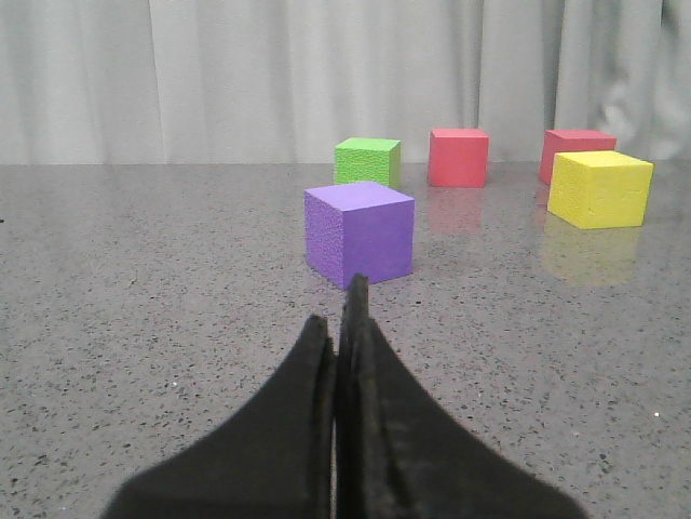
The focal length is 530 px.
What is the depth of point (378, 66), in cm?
72.2
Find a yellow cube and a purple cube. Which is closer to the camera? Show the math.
Yellow cube: pixel (600, 188), depth: about 48.1 cm
Purple cube: pixel (358, 224), depth: about 36.1 cm
Comparison: 36.1 < 48.1
Closer to the camera: purple cube
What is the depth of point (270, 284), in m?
0.383
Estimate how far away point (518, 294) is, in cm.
36.7
